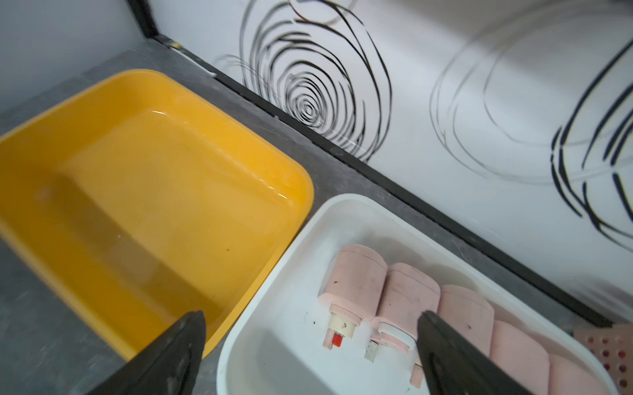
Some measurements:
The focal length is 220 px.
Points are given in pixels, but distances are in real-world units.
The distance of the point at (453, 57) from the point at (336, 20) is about 0.155 meters.
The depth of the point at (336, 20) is 0.300 meters.
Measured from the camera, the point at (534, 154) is 0.267 meters away.
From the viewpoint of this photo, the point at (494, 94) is 0.253 meters away.
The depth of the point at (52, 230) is 0.271 meters.
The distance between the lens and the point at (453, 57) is 0.253 meters.
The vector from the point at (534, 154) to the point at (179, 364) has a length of 0.385 meters.
